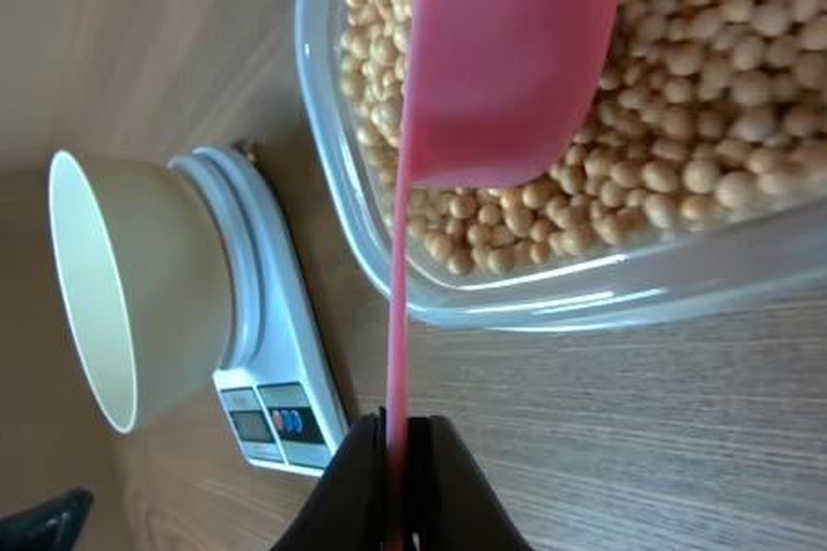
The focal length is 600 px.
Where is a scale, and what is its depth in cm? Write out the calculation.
Location: (271, 376)
Opposite edges: (202, 149), (302, 473)
Size in the image = √((302 - 202)² + (473 - 149)²) = 339 px
Real size ≈ 21.1 cm
Distance = focal length · real size / size in the image = 600 · 21.1 / 339 = 37.3 cm
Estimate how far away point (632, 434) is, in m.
0.195
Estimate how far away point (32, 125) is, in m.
0.867
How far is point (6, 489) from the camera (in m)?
0.908
